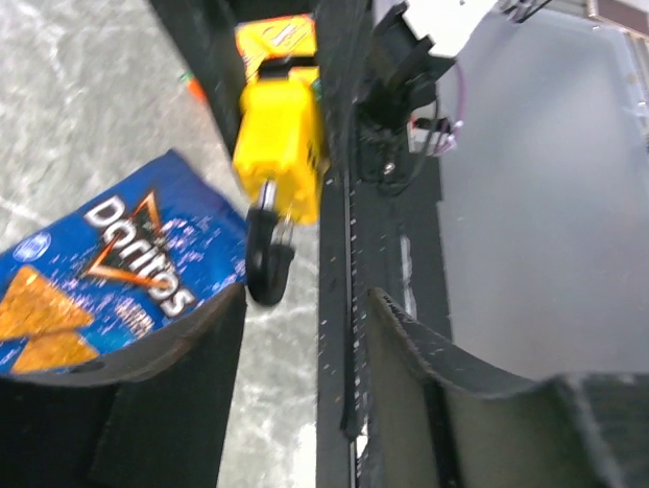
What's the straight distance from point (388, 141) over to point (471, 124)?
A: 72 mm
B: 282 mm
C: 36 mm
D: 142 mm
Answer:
D
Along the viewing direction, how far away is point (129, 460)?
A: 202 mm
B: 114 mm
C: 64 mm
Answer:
C
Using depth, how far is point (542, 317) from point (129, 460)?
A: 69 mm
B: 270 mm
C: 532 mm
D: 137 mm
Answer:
C
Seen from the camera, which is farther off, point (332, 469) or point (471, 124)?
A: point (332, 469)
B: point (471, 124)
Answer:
B
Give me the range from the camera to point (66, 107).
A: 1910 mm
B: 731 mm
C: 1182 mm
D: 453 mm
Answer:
D
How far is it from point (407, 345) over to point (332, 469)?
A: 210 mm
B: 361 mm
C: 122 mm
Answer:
B
